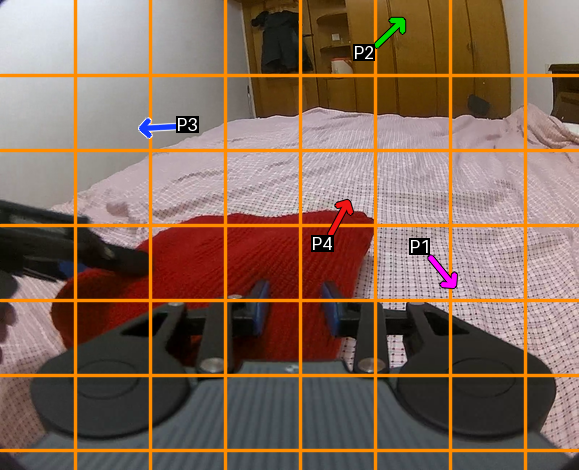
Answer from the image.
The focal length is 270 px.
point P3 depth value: 192 cm
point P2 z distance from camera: 186 cm
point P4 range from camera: 38 cm
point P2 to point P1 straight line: 272 cm
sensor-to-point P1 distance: 22 cm
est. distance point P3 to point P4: 219 cm
